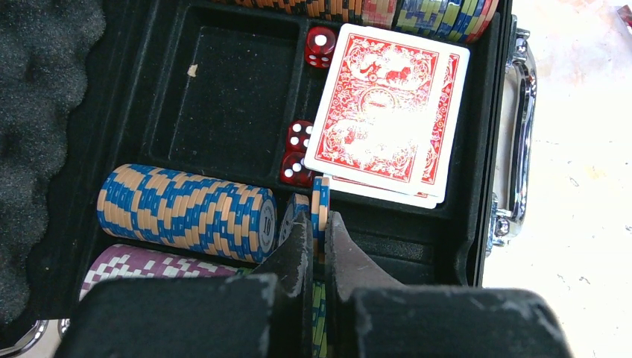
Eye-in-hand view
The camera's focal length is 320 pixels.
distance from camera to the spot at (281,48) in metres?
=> 0.204 meters
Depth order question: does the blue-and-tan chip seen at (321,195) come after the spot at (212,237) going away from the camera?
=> no
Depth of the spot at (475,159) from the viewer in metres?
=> 0.163 meters
